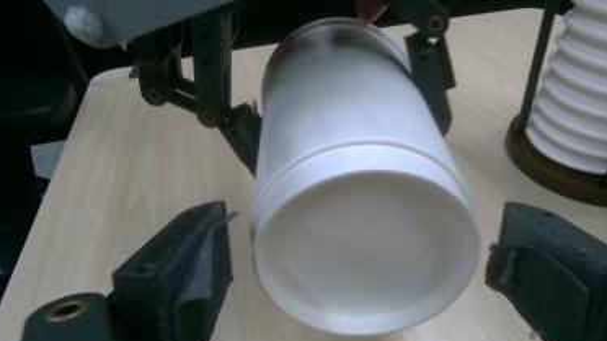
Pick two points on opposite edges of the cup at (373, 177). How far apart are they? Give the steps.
True size ≈ 5.1 cm
Endpoints: (255, 177), (460, 177)
Apparent size = 460 − 255 = 205 px
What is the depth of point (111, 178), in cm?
25.5
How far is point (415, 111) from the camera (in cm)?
10.0
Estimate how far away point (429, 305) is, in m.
0.100
